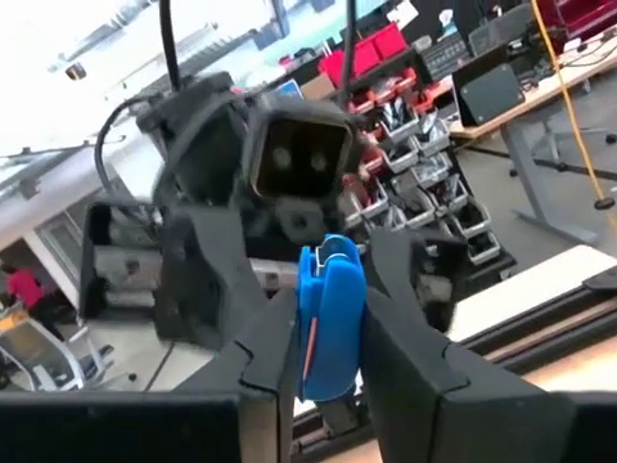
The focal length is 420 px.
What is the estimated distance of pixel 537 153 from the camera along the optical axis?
10.853 ft

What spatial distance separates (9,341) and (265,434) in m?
3.669

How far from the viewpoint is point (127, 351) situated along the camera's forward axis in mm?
3686

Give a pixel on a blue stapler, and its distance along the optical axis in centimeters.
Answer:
(329, 315), 9.4 centimeters

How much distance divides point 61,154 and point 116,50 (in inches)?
50.49

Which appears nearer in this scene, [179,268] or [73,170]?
[179,268]

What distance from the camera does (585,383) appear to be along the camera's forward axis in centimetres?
40.9

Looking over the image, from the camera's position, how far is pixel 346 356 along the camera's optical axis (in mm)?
98

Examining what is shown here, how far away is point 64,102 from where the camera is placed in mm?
4138

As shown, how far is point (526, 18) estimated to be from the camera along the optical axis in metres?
2.959

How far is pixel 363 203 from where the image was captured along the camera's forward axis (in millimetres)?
2112

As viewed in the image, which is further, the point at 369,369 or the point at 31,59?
the point at 31,59

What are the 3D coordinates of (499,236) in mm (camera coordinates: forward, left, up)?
(2611, -1168, -28)

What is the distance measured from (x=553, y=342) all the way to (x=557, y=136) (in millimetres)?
3409

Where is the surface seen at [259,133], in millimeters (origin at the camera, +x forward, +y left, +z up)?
(189, 23, 45)

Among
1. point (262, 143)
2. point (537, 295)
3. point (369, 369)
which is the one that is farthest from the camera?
point (537, 295)

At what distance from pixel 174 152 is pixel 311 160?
0.301ft

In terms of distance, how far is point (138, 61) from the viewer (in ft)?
13.875
